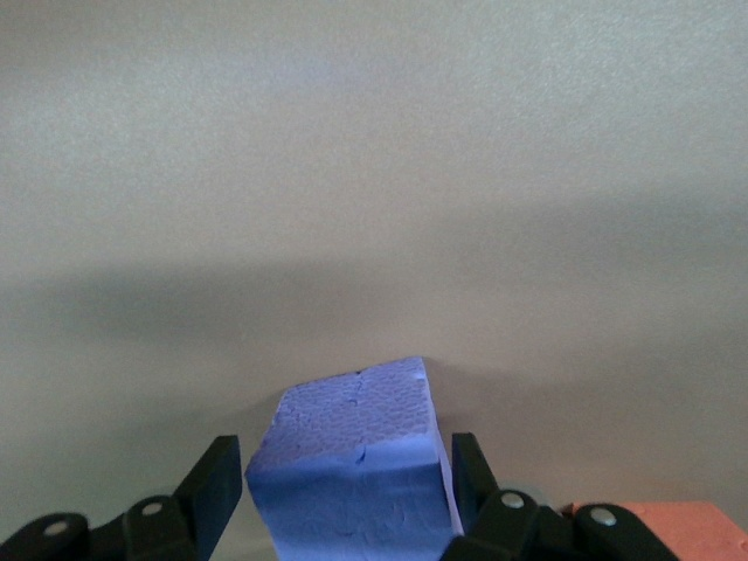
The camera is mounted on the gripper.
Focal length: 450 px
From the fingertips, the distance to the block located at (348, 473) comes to one inch.
